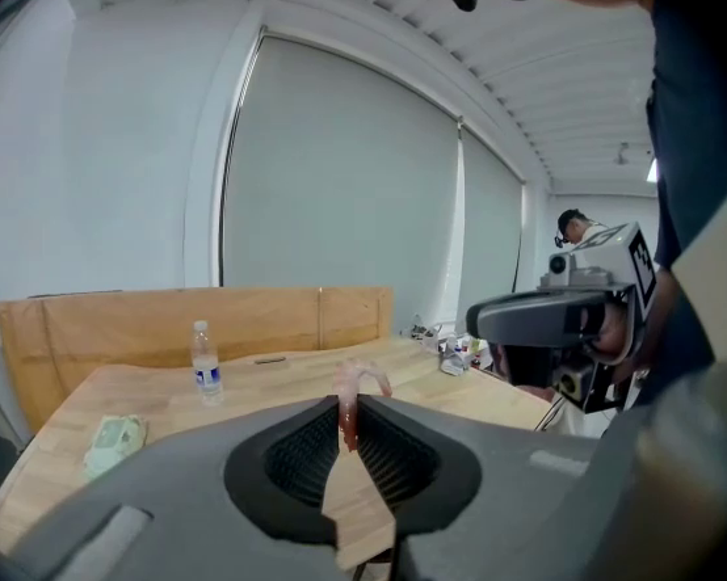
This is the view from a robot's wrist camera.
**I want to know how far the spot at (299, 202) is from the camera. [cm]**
98.6

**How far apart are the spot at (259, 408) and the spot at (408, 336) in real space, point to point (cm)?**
123.5

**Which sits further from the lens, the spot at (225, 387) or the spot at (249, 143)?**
spot at (249, 143)

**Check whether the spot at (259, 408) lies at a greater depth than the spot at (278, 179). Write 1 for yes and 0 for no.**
0

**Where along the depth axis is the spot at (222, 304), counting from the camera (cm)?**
63.8

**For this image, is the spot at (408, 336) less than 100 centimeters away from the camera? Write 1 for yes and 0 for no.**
0

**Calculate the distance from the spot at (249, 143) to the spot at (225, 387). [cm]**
109.5

